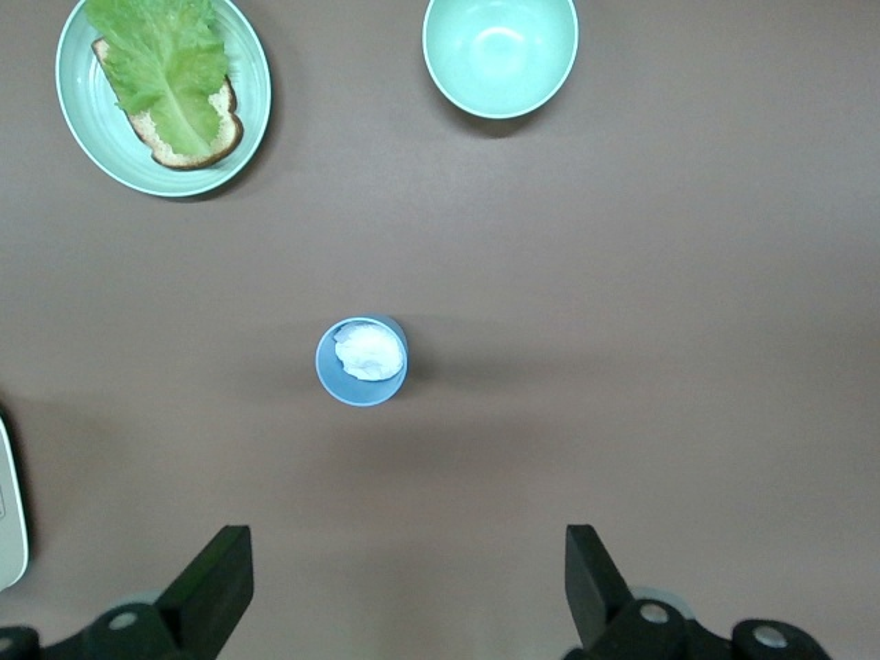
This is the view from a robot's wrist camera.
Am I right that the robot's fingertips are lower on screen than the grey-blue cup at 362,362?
Yes.
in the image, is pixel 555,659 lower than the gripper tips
Yes.
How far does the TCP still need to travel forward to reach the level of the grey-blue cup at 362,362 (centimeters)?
Still 34.7 cm.
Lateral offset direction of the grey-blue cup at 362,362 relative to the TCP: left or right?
Easy: left.
